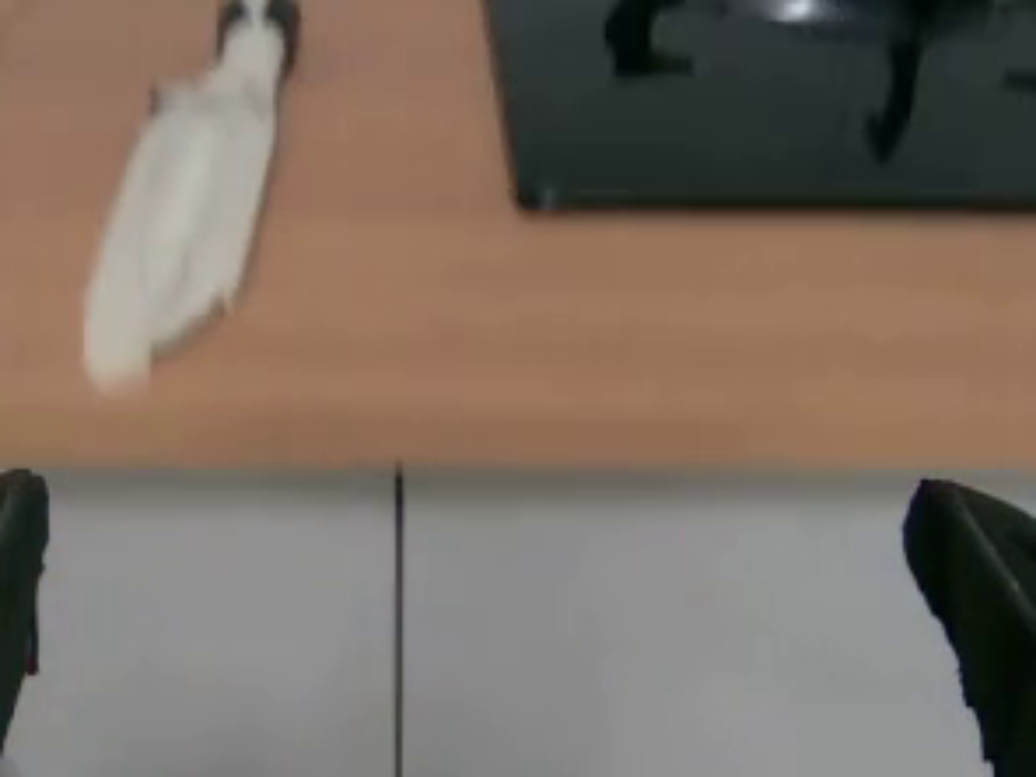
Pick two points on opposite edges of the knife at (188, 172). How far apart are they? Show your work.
Actual size ≈ 3.5 cm
Opposite edges: (131, 155), (264, 196)
Size in the image = √((264 - 131)² + (196 - 155)²) = 139 px
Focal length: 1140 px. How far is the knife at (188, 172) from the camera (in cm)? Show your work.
Depth = focal length · actual size / size in the image = 1140 · 3.5 / 139 = 28.7 cm
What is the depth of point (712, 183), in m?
0.304
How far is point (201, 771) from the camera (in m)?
0.358
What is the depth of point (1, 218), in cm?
29.6
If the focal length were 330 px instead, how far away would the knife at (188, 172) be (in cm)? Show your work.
Depth = focal length · actual size / size in the image = 330 · 3.5 / 139 = 8.3 cm
